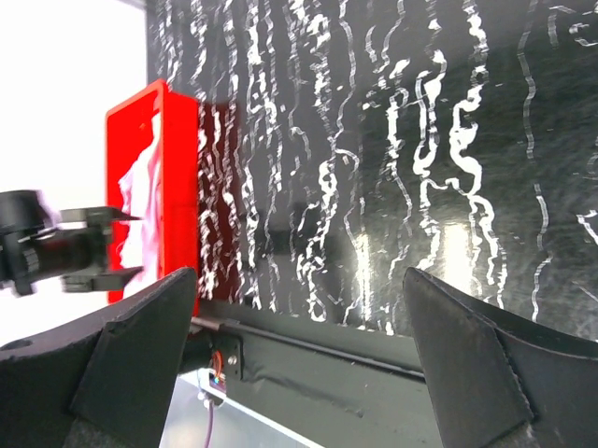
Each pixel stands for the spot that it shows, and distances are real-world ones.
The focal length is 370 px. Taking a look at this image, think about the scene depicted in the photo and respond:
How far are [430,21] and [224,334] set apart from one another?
525 mm

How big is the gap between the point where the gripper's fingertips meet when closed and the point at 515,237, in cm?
24.6

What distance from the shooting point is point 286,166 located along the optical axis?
51.1 cm

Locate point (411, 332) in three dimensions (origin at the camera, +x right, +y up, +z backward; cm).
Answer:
(11.4, -11.0, -38.2)

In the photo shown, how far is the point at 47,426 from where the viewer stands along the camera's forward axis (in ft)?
0.214

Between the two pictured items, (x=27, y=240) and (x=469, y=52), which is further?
(x=27, y=240)

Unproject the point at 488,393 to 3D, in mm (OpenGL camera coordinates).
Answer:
(43, -38, -83)

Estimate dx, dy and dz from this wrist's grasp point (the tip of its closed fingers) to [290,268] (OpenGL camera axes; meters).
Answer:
(-0.016, -0.037, -0.361)

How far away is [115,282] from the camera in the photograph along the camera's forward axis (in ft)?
1.831

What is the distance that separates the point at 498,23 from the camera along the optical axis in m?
0.318

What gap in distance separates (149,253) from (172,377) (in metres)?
0.630

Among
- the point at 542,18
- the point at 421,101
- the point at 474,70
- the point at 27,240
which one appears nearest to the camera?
the point at 542,18

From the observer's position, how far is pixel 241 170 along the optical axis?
1.918 feet

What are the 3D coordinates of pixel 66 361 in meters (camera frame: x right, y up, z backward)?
(-0.045, -0.025, -0.069)

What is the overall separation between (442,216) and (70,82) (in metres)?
0.810

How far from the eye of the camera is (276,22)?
0.522m

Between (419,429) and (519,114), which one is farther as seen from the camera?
(419,429)

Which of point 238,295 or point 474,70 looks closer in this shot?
point 474,70

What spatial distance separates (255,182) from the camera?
22.10 inches

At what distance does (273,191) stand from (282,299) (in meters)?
0.155

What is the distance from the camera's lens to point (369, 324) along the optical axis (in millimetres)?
419

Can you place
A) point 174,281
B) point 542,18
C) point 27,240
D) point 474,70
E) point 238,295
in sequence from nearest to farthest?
point 174,281, point 542,18, point 474,70, point 27,240, point 238,295

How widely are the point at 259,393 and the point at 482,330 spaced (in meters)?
0.536

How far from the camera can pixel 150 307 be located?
0.106 m

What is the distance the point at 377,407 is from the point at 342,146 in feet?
0.999

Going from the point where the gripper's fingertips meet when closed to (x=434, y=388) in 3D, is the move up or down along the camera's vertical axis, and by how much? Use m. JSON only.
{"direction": "down", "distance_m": 0.033}

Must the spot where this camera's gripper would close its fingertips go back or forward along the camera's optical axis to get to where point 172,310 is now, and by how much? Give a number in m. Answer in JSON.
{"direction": "back", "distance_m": 0.026}
